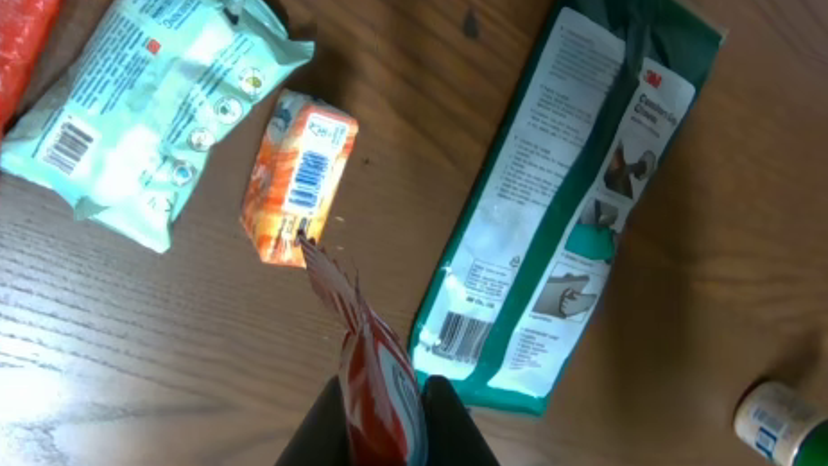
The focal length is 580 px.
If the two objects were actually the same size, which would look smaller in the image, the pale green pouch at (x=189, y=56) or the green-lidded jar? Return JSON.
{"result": "the green-lidded jar"}
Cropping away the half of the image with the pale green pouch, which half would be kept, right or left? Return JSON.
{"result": "right"}
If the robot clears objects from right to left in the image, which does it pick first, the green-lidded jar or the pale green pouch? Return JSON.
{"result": "the green-lidded jar"}
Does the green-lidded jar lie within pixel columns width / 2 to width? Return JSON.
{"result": "yes"}
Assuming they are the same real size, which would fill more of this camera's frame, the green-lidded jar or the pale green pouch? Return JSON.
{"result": "the pale green pouch"}
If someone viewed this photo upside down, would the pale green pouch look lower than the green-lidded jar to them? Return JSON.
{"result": "yes"}
